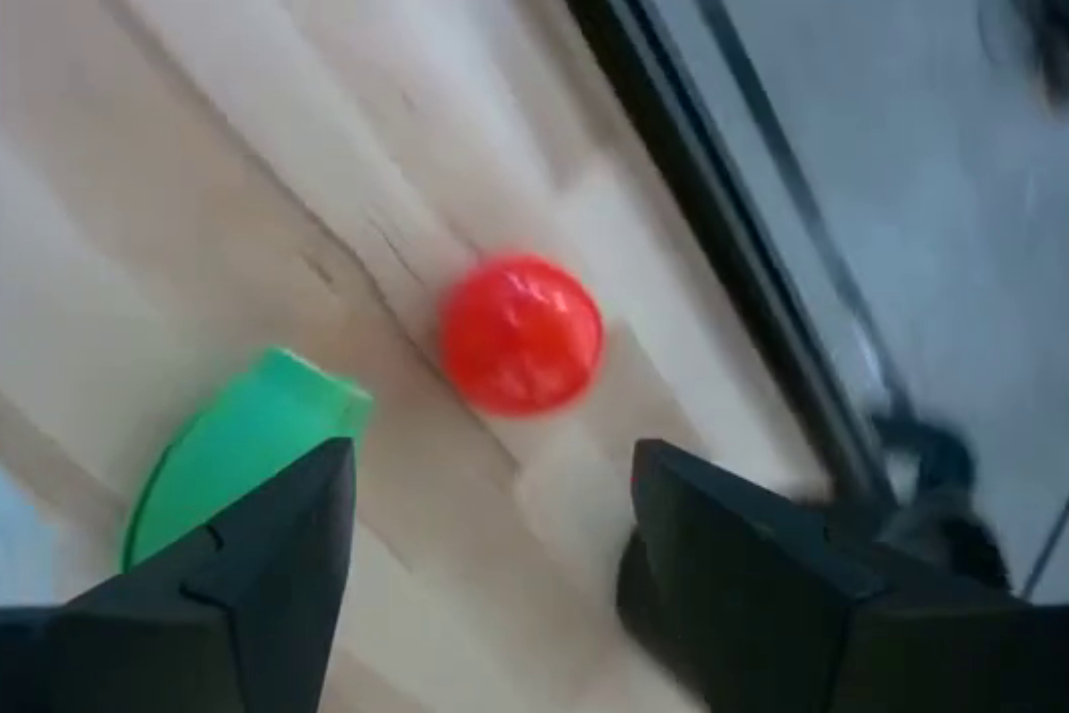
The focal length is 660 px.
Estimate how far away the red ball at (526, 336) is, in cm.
21.5
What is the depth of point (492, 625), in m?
0.25
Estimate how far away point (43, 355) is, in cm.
17.5
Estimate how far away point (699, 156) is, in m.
0.27
